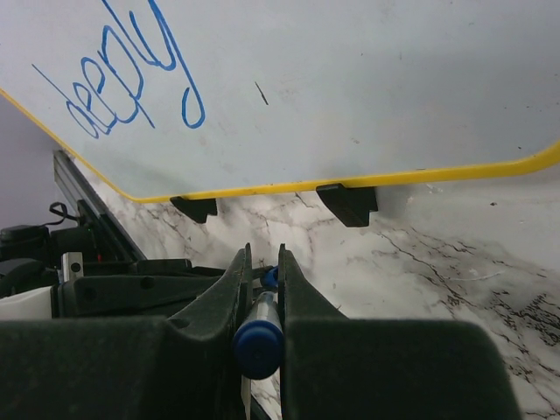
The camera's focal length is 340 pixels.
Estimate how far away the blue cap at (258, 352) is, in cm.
6.9
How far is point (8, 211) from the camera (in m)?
0.71
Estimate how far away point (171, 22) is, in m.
0.13
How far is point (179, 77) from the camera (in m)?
0.16
